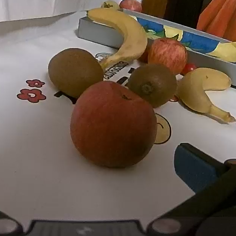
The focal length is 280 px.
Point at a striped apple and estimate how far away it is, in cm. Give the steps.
Pixel: (167, 54)
Endpoints: (150, 45), (186, 62)
Span in pixels = sqrt((186 - 150)^2 + (62 - 45)^2) = 40 px
True span ≈ 6.1 cm
Depth = focal length * true span / span in pixels = 280 * 6.1 / 40 = 42.7 cm
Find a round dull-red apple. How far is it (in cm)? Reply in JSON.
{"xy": [113, 124], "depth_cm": 19.4}
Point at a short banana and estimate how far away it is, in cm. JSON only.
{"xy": [201, 94], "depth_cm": 33.2}
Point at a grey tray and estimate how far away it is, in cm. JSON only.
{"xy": [105, 34], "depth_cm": 50.8}
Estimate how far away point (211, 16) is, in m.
0.943
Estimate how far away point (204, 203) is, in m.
0.067
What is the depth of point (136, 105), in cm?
20.5
